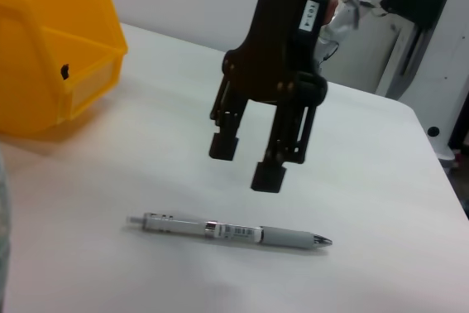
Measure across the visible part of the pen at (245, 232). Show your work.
Actual size ≈ 14.8 cm
Endpoints: (127, 219), (332, 243)
Apparent size = √((332 − 127)² + (243 − 219)²) = 206 px
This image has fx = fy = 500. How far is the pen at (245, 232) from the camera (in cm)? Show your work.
Distance from the camera = focal length × actual size ÷ apparent size = 500 × 14.8 ÷ 206 = 35.9 cm
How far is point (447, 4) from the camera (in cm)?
183.1
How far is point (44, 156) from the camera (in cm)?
40.1
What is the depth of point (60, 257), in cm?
30.4
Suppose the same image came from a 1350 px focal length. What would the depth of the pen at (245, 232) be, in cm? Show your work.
Distance from the camera = focal length × actual size ÷ apparent size = 1350 × 14.8 ÷ 206 = 97.0 cm
